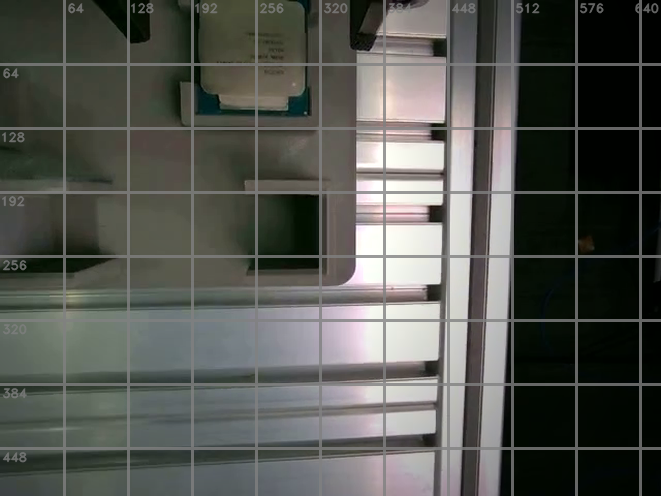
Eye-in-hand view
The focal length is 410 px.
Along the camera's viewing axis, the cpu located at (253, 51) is 172 millimetres out.
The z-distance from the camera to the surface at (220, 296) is 189 millimetres.
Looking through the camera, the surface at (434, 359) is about 200 millimetres away.
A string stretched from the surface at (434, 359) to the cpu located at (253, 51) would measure 164 millimetres.
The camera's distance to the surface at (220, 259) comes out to 188 millimetres.
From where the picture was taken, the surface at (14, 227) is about 171 millimetres away.
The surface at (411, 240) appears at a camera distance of 194 millimetres.
